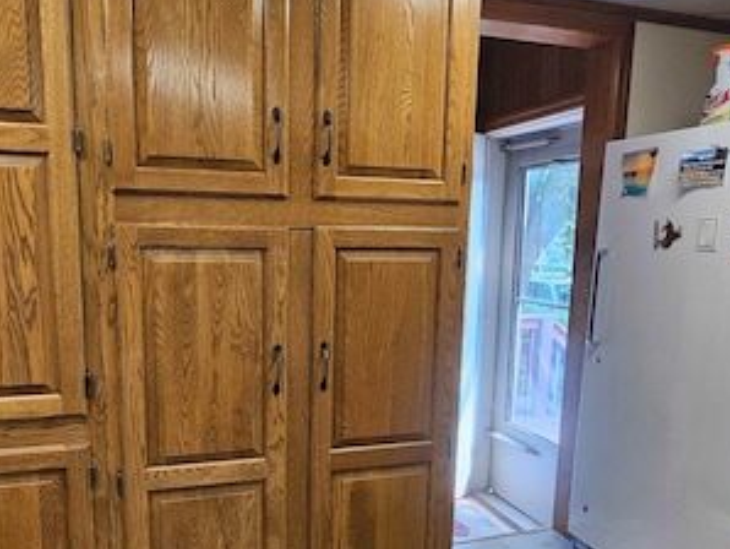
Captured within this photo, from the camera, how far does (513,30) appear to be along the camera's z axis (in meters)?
2.69

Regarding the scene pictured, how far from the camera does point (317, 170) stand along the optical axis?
1680 mm

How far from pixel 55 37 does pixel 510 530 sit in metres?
2.89

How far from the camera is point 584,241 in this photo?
291cm

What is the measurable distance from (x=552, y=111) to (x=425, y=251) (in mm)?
1713

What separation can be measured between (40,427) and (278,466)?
1.92 feet

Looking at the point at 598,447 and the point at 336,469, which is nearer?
the point at 336,469

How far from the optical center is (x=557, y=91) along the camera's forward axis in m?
3.20

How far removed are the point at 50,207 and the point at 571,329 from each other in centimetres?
224

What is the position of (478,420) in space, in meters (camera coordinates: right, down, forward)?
(0.65, 0.87, 3.84)

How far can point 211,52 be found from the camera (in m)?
1.58

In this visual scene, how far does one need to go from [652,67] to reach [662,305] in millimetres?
1026

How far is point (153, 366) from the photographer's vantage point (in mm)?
1554

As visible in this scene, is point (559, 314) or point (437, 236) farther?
point (559, 314)

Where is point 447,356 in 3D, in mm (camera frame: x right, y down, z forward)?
(223, 240, 1844)

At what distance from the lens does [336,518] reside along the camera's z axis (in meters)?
1.76

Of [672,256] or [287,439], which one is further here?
[672,256]

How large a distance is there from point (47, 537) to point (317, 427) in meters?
0.70

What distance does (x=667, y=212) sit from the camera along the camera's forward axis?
2.41 metres

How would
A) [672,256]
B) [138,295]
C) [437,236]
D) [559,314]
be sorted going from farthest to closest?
1. [559,314]
2. [672,256]
3. [437,236]
4. [138,295]

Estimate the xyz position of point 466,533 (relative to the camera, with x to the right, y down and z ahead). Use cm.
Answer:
(50, 131, 324)

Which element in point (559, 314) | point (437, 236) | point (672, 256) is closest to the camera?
point (437, 236)

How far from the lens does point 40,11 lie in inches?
56.8
